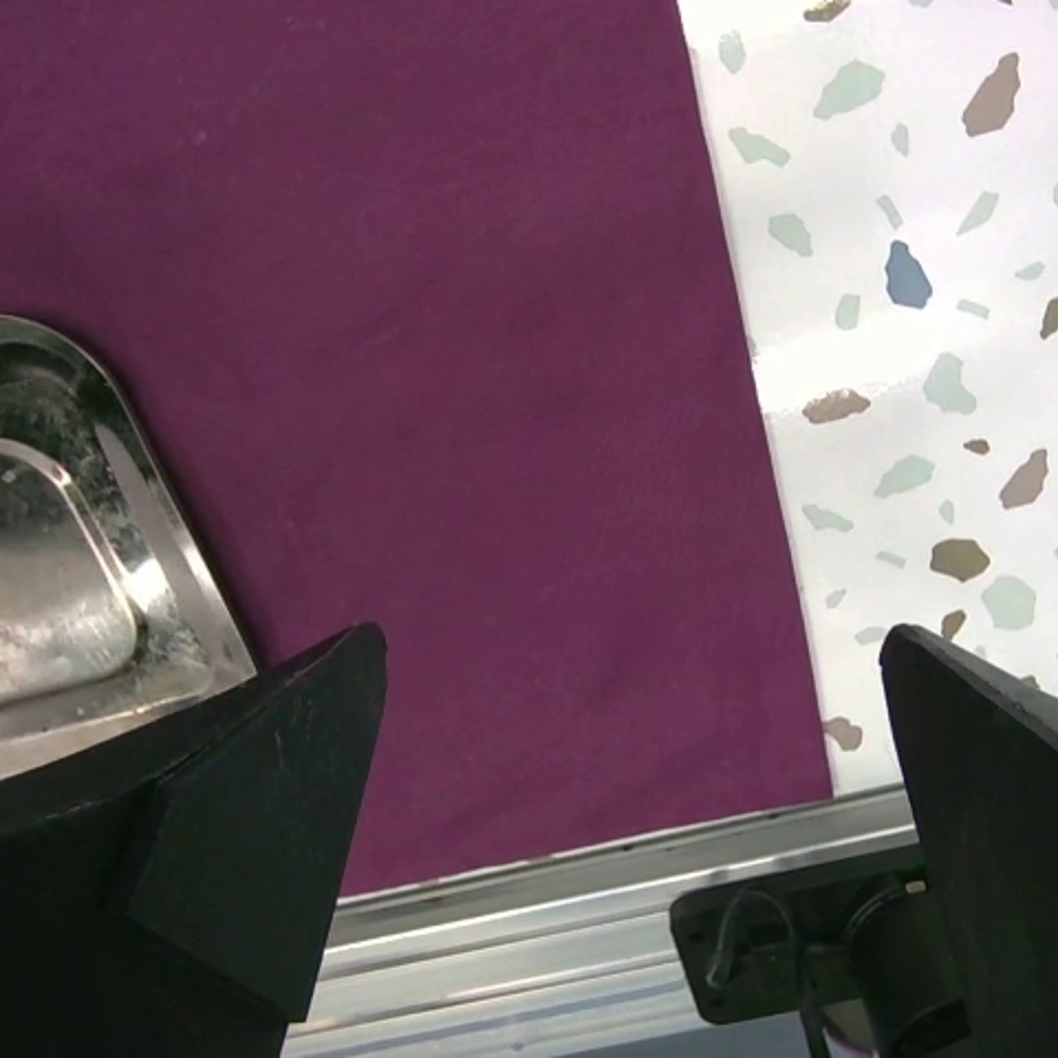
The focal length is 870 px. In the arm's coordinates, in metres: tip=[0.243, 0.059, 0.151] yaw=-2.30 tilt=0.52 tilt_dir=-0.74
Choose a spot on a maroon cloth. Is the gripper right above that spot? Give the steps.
Maroon cloth: at (391, 254)
Where the gripper would land: (635, 448)
Gap right in the image ≈ -0.071 m
Gap up in the image ≈ 0.060 m
Image right, in the arm's axes = (cos(yaw), sin(yaw)) = (cos(-2.30), sin(-2.30)) = (-0.666, -0.746)
Image up, in the arm's axes = (-sin(yaw), cos(yaw)) = (0.746, -0.666)
Move = gap right × image right + gap up × image up = -0.071 × (-0.666, -0.746) + 0.060 × (0.746, -0.666) = (0.092, 0.013) m
New position = tip + move = (0.243, 0.059) + (0.092, 0.013) = (0.335, 0.072) m
Distance to move = √(0.092² + 0.013²) = 0.093 m
Lined up (within 0.02 m)? 0.093 ≥ 0.02, so no
